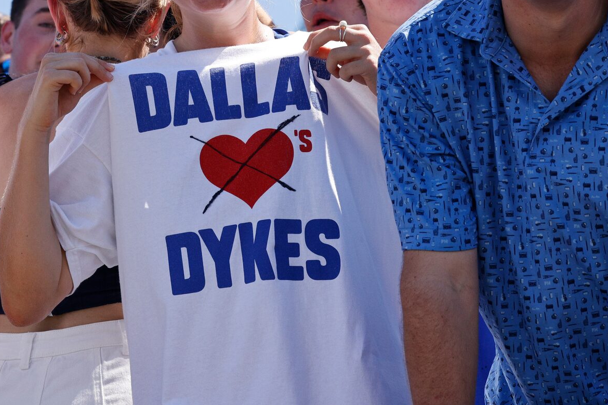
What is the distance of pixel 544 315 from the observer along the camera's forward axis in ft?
10.2

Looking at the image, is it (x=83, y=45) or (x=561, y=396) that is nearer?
(x=561, y=396)

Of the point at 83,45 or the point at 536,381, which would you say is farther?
the point at 83,45

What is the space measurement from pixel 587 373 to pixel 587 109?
54 cm

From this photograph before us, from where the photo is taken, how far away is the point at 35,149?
11.5ft

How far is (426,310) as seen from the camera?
9.83 ft

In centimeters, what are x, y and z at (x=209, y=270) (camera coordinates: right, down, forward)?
(-22, 15, 346)

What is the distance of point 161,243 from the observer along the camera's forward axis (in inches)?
138

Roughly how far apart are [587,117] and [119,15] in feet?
4.56

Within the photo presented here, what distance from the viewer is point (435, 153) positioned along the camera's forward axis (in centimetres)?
312

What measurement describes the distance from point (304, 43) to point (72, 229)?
0.73m

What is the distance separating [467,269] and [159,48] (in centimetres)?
142

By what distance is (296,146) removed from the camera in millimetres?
3538

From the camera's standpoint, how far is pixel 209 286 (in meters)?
3.45

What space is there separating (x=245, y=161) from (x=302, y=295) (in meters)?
0.35

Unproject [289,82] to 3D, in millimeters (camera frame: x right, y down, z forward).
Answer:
(-36, -289, 3624)

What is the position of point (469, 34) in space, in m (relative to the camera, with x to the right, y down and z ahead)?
(0.35, -0.35, 3.13)

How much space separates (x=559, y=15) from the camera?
10.2 feet

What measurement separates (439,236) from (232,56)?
2.87 feet

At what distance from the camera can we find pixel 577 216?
3055mm
